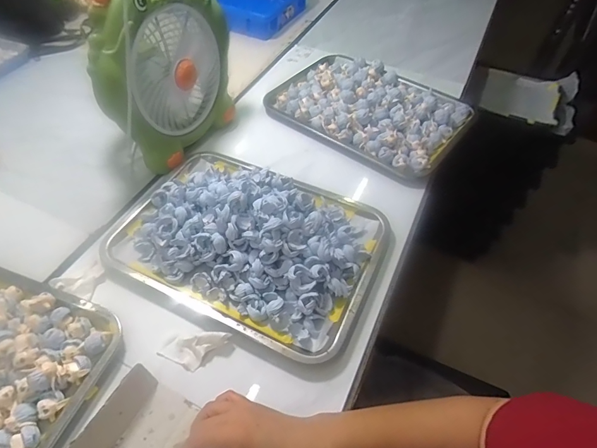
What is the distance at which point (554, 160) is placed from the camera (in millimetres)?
1099

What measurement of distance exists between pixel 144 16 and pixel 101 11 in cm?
5.3

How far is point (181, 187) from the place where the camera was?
0.553 m

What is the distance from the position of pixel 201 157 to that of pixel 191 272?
0.229 metres

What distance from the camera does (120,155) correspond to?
0.658 m

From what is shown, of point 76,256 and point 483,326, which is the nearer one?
point 76,256

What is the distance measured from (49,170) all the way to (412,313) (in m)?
1.421

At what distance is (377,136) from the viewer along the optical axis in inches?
26.64

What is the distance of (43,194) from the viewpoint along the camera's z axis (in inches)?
24.32

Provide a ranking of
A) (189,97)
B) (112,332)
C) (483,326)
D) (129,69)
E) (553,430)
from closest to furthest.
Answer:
(553,430) < (112,332) < (129,69) < (189,97) < (483,326)

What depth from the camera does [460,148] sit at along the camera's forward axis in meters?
1.240

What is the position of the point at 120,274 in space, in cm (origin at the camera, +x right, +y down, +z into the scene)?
(-23.6, 6.7, 48.9)

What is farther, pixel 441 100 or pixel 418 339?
pixel 418 339

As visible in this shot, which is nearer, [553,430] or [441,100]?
[553,430]

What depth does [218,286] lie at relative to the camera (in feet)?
1.584

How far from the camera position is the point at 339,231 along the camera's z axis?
529mm

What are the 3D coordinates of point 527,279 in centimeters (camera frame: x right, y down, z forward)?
(81.1, 20.0, 140.4)

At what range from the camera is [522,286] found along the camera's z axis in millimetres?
1427

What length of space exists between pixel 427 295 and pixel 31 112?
4.813ft

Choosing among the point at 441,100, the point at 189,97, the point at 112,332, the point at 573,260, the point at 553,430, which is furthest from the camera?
the point at 573,260

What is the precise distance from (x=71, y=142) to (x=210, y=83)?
0.278 m

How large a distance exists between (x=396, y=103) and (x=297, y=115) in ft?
0.587

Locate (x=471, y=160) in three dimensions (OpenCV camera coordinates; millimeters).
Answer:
(543, -200, 1246)
